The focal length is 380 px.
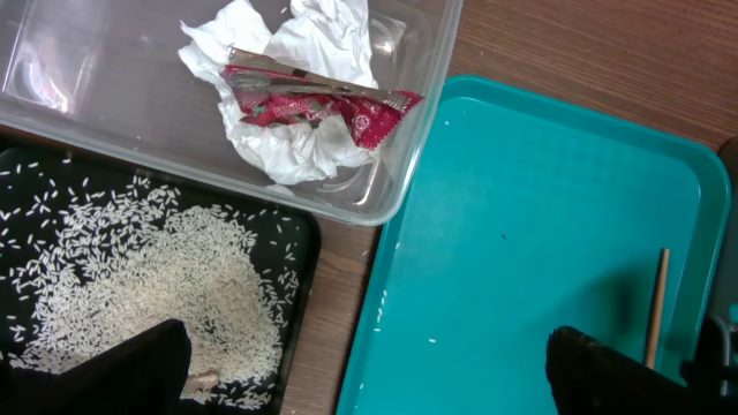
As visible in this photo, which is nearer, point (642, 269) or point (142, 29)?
point (142, 29)

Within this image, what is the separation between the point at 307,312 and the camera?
0.316 metres

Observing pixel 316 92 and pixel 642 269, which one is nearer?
pixel 316 92

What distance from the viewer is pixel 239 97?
0.255 metres

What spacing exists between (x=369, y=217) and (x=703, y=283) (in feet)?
1.097

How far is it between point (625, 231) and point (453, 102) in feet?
0.655

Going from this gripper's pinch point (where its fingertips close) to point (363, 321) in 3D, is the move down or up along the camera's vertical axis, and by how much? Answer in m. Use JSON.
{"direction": "down", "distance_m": 0.060}

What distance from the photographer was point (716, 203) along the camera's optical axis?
0.343 m

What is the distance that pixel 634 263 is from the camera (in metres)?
0.344

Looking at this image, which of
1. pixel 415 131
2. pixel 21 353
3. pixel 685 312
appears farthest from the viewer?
pixel 685 312

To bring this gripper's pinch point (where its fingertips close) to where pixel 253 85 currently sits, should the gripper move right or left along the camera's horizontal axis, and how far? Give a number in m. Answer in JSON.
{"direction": "left", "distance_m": 0.076}

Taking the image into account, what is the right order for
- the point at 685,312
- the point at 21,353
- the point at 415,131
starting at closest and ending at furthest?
1. the point at 415,131
2. the point at 21,353
3. the point at 685,312

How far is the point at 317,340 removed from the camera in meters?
0.317

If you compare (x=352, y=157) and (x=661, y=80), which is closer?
(x=352, y=157)

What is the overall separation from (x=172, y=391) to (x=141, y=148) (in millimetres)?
270

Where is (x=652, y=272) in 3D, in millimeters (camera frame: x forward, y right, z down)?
(347, 264, 60)

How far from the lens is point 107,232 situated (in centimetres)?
29.4

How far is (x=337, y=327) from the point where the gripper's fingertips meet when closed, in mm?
235

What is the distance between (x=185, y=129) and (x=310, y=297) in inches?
6.79

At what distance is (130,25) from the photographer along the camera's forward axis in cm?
29.9

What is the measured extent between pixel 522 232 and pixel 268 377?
0.251m

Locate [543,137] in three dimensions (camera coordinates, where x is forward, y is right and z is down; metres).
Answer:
(0.334, 0.155, -0.064)

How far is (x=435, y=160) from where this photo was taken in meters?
0.324

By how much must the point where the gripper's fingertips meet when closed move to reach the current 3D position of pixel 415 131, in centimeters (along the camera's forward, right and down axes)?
(12.4, 2.7, -7.8)

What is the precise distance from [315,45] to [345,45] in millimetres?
24

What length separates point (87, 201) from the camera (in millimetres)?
293

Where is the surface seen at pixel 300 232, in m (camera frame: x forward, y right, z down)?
(0.312, -0.058, 0.020)
